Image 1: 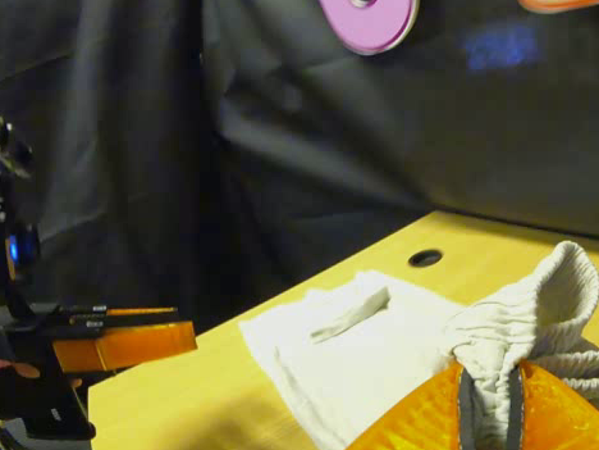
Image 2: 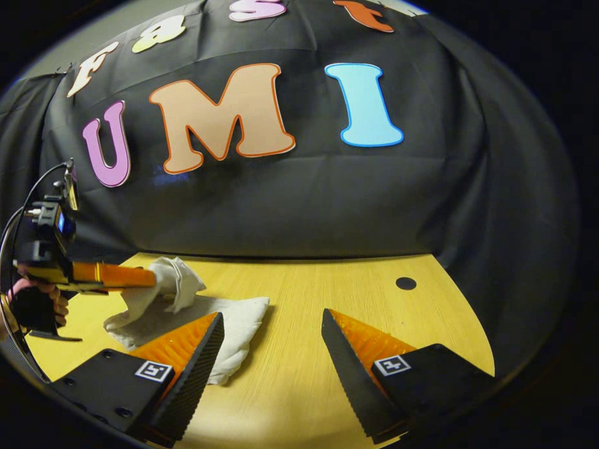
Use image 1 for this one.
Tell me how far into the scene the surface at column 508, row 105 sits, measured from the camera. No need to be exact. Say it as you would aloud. four hundred twenty-eight millimetres
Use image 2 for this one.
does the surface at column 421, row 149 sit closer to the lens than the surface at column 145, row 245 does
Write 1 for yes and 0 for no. 1
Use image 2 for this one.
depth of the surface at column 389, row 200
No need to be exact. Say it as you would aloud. five hundred twenty-one millimetres
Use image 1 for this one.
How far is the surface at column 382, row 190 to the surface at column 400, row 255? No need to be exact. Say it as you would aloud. one hundred forty-nine millimetres
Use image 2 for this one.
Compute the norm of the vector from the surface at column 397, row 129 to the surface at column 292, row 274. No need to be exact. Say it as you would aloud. five hundred forty-one millimetres
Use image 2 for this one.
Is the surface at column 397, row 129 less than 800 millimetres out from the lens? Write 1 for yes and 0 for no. 1
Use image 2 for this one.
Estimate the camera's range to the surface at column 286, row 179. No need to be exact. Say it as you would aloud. five hundred twenty-nine millimetres
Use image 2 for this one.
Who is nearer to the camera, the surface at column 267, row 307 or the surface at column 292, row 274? the surface at column 267, row 307
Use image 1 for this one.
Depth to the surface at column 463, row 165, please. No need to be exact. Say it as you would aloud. five hundred fifty-three millimetres
